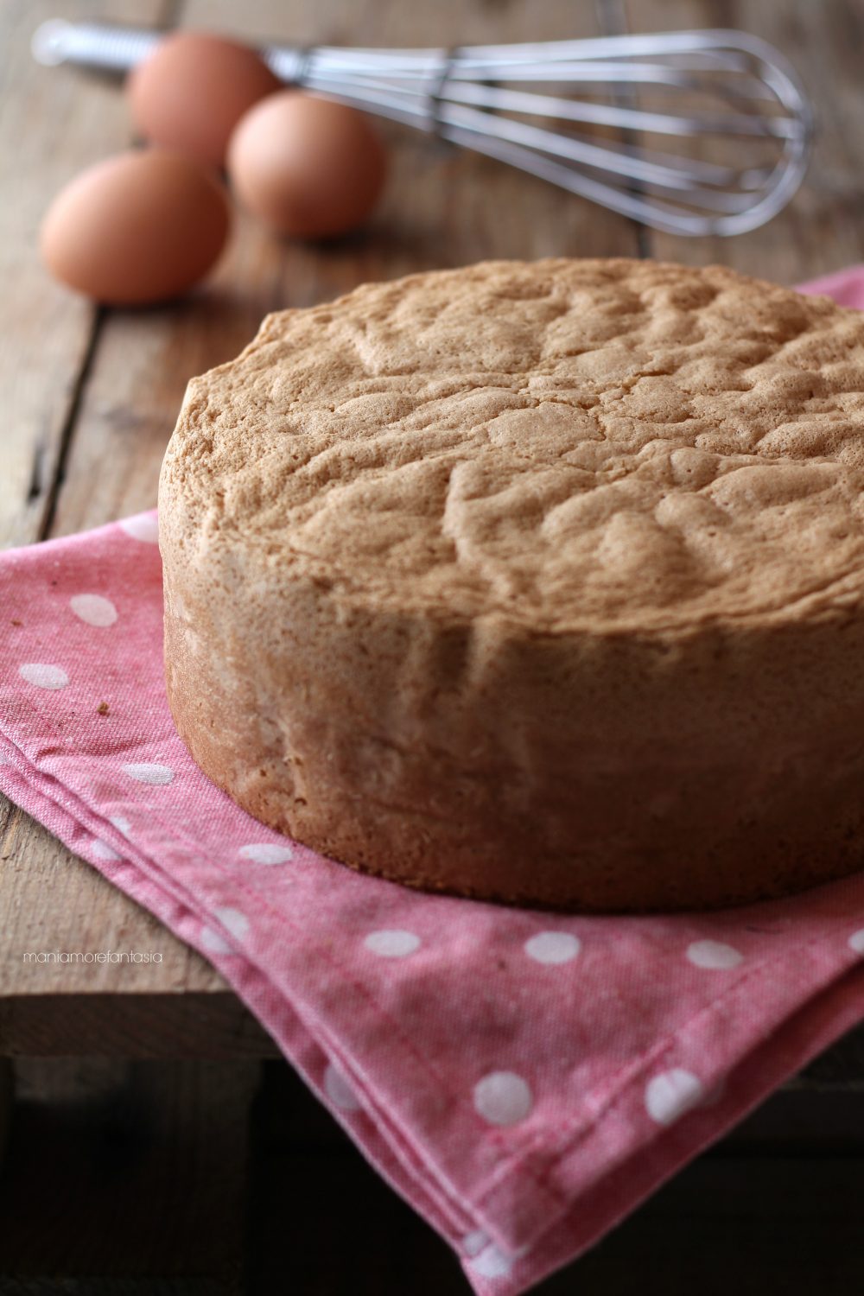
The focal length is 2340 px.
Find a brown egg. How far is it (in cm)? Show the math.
Pixel: (136, 227)
Opposite edges: (43, 256), (227, 200)
Size in the image = √((227 - 43)² + (256 - 200)²) = 192 px
Actual size ≈ 5.6 cm
Distance from the camera = focal length × actual size / size in the image = 2340 × 5.6 / 192 = 68.2 cm
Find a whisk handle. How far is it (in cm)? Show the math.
Pixel: (134, 49)
Opposite edges: (33, 39), (308, 62)
Size in the image = √((308 - 33)² + (62 - 39)²) = 276 px
Actual size ≈ 9.6 cm
Distance from the camera = focal length × actual size / size in the image = 2340 × 9.6 / 276 = 81.4 cm
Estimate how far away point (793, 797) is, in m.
0.480
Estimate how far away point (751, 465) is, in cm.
49.6
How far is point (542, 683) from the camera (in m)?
0.466
